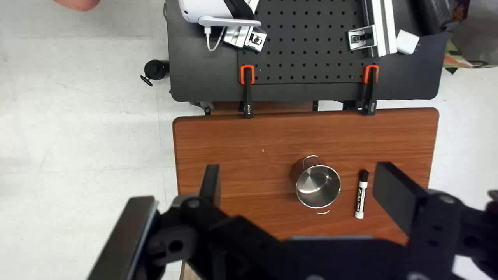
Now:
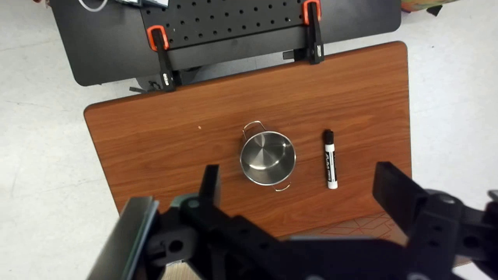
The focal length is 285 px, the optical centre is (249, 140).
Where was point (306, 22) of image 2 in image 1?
[365, 82]
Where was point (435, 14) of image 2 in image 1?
[452, 72]
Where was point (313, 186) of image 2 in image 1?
[342, 213]
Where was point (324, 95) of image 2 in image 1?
[367, 141]
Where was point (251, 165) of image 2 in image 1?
[299, 188]
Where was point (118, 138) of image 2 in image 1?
[196, 148]
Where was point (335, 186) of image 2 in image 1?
[361, 217]
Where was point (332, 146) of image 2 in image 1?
[365, 183]
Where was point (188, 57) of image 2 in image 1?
[266, 93]
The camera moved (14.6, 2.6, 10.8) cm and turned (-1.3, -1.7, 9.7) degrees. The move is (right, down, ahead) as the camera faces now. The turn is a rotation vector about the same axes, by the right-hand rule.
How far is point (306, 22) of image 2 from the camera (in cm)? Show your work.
Same point in image 1: (365, 82)
Lens distortion: small
Corrected for the turn = (365, 82) rotated by (1.3, 1.7, -9.7) degrees = (363, 55)
Shift in x = 363 - 306 = 57 px
Pixels from centre = 363 - 249 = 114 px
Depth = (focal length * move right - pixels from centre * move ahead) / shift = (285 * 14.6 - 114 * 10.8) / 57 = (4161 - 1231.2) / 57 = 2929.8 / 57 = 51.4 cm
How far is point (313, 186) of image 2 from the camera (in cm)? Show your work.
Same point in image 1: (342, 213)
Lens distortion: small
Corrected for the turn = (342, 213) rotated by (1.3, 1.7, -9.7) degrees = (361, 189)
Shift in x = 361 - 313 = 48 px
Pixels from centre = 361 - 249 = 112 px
Depth = (focal length * move right - pixels from centre * move ahead) / shift = (285 * 14.6 - 112 * 10.8) / 48 = (4161 - 1209.6) / 48 = 2951.4 / 48 = 61.5 cm
